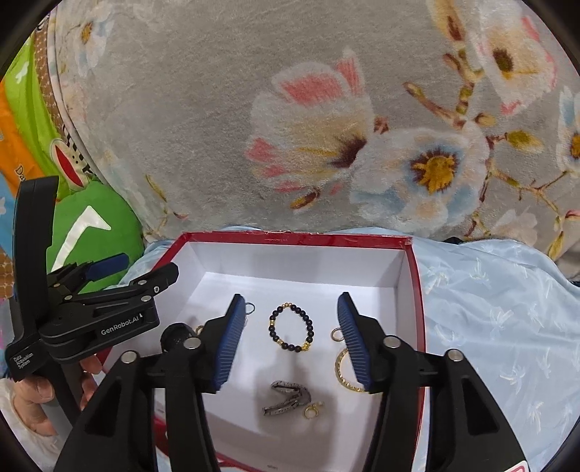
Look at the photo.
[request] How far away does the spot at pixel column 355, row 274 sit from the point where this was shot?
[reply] 28.2 cm
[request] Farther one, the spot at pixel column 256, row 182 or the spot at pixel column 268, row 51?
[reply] The spot at pixel column 256, row 182
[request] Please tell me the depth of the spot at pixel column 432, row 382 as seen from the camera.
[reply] 6.2 cm
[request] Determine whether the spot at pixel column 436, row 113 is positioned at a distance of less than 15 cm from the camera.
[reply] No
